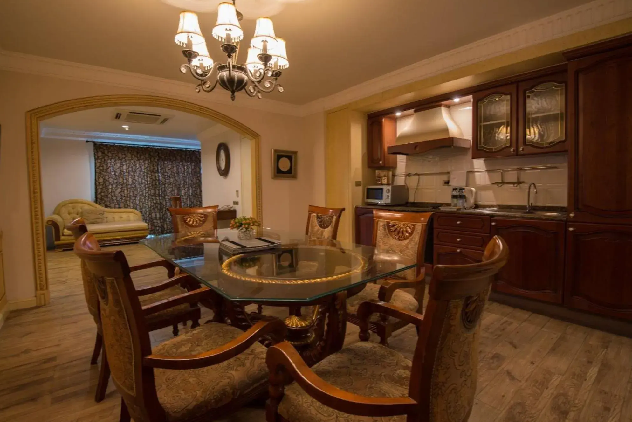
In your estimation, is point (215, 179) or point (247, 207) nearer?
point (247, 207)

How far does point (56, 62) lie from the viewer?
3.08 m

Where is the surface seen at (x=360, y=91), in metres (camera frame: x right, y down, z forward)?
(0.58, -1.54, 4.01)

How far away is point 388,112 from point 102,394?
4.05 m

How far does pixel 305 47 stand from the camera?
2.89m

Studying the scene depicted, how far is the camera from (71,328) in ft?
8.46

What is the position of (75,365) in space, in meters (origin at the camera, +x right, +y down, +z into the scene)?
(-1.56, 1.00, 2.02)

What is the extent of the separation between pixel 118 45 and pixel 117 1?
79cm

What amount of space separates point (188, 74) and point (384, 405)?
151 inches

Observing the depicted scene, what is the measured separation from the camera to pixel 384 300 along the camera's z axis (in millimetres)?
1676

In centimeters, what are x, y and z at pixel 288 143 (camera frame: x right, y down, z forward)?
(-43, -105, 482)

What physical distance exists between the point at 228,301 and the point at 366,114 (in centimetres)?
342

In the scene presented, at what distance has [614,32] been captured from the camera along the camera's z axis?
7.36 feet

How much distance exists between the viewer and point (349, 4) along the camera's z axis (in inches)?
87.9

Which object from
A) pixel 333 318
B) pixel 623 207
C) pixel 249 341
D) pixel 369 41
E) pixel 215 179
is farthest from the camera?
pixel 215 179

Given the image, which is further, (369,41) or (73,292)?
(73,292)

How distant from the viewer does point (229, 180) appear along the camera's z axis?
6333 millimetres

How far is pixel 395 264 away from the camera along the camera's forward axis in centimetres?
172

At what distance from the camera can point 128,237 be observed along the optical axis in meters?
6.79

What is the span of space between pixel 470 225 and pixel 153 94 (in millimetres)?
3828

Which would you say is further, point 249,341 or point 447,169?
point 447,169

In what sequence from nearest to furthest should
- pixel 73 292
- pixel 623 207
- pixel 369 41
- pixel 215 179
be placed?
pixel 623 207, pixel 369 41, pixel 73 292, pixel 215 179

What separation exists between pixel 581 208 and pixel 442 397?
2.47 meters
